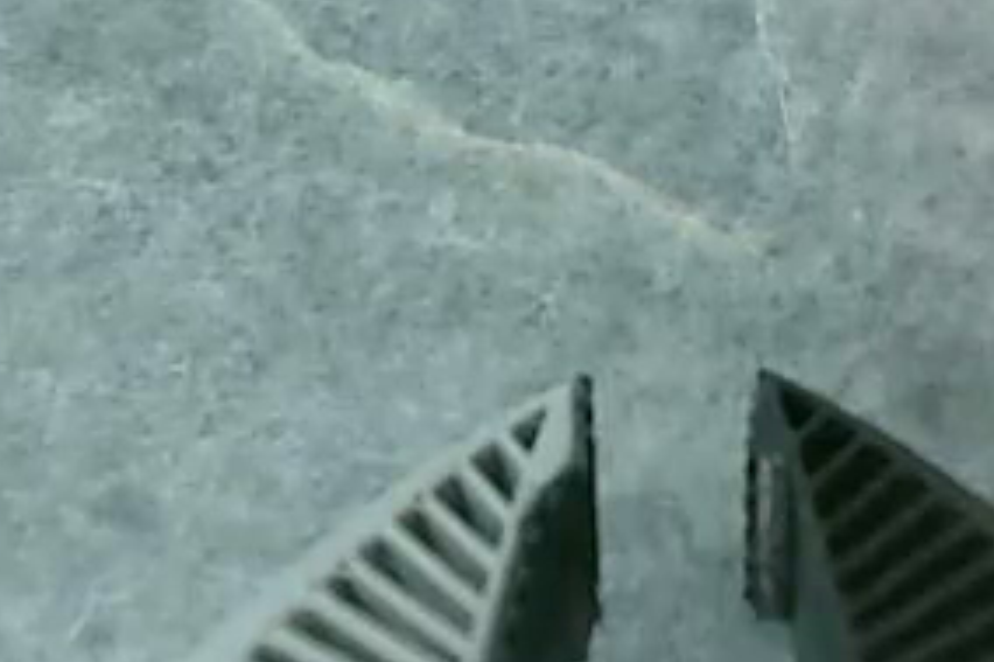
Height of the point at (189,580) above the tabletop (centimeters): 0.0
